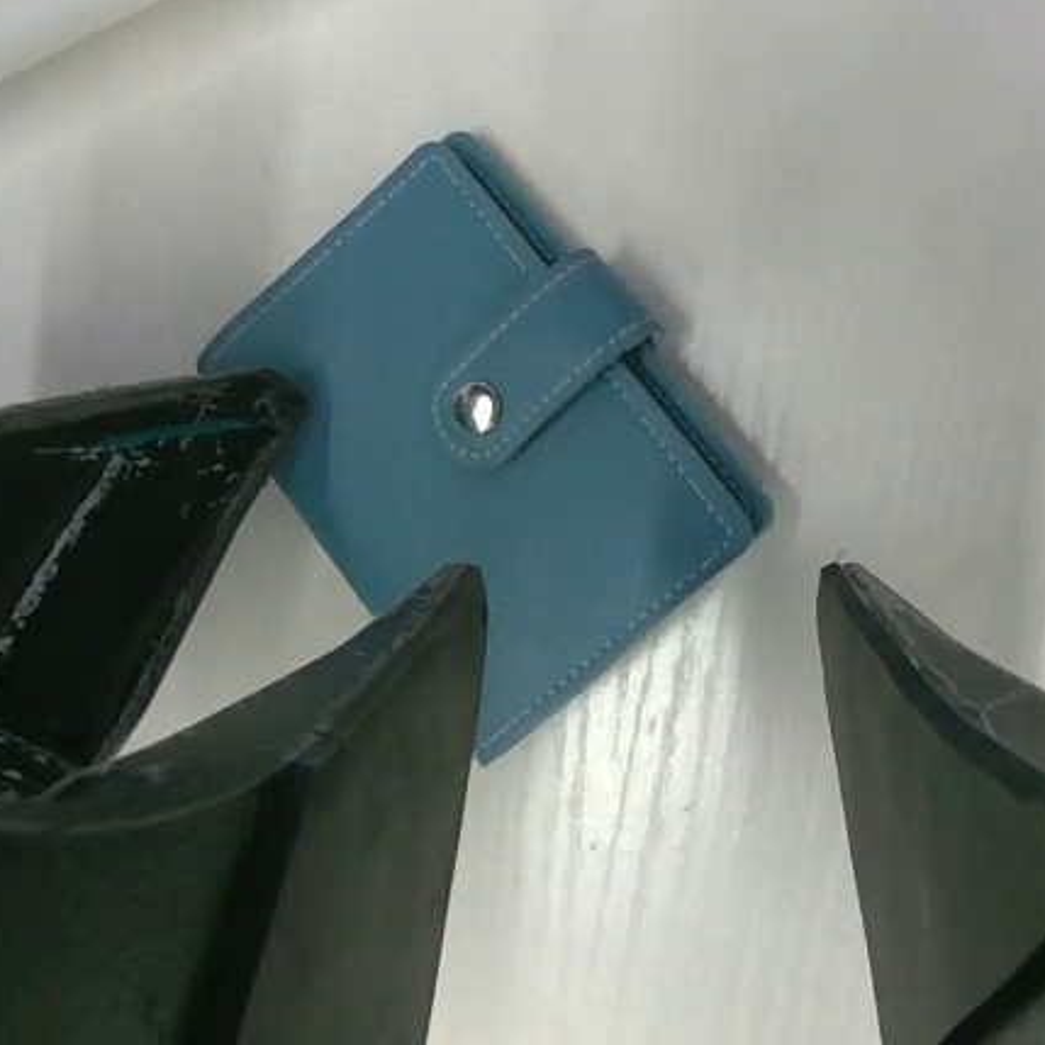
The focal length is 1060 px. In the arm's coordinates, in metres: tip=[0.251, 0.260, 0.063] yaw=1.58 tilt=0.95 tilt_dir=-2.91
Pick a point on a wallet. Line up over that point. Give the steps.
Wallet: at (503, 449)
Going straight down, the gripper lands at: (726, 561)
Offset right in the image ~ -0.044 m
Offset up in the image ~ 0.021 m
Image right, in the arm's axes = (cos(yaw), sin(yaw)) = (cos(1.58), sin(1.58)) = (-0.009, 1.000)
Image up, in the arm's axes = (-sin(yaw), cos(yaw)) = (-1.000, -0.009)
Move = offset right * image right + offset up * image up = -0.044 * (-0.009, 1.000) + 0.021 * (-1.000, -0.009) = (-0.021, -0.044) m
Target = tip + move = (0.251, 0.260) + (-0.021, -0.044) = (0.230, 0.216) m
Distance to move = sqrt((-0.021)**2 + (-0.044)**2) = 0.049 m
Already lined up (within 0.02 m)? 0.049 >= 0.02, so no
